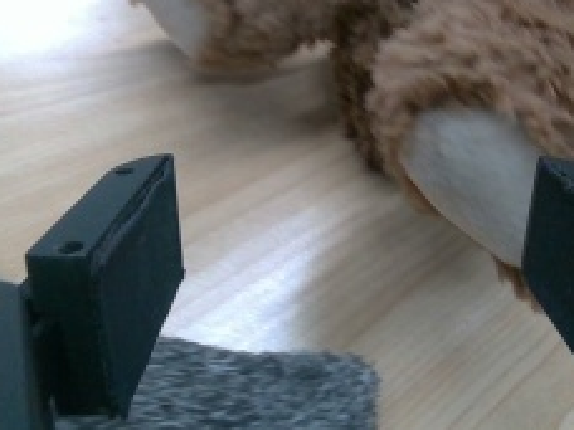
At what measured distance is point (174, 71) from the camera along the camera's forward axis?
0.847ft

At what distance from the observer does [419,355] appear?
18.9 cm

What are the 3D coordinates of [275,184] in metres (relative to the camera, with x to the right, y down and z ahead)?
(-0.004, -0.013, 0.226)

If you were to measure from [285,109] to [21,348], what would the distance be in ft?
0.661

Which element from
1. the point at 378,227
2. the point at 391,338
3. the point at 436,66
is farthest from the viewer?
the point at 378,227

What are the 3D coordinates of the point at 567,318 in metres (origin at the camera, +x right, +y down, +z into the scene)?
(0.047, 0.017, 0.089)

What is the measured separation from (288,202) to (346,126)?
51 mm

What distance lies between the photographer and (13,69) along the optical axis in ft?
0.803

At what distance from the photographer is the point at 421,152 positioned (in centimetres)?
14.0

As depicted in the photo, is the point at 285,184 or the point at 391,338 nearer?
the point at 391,338

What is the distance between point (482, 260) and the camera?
0.217 meters

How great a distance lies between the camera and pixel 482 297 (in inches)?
8.12

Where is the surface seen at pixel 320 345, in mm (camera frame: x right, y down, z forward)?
(12, 45, 187)

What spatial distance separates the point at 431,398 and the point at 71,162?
0.527ft

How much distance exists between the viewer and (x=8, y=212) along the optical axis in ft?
0.665

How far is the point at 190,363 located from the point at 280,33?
5.08 inches

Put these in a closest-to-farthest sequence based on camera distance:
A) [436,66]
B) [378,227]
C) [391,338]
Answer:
[436,66], [391,338], [378,227]

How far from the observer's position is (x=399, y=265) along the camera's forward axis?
210mm

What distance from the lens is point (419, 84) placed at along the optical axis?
0.445ft

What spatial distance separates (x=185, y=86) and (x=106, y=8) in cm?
6.8

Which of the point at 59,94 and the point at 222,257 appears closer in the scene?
the point at 222,257

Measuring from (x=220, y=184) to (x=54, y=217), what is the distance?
0.062 meters

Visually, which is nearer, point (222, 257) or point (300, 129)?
point (222, 257)
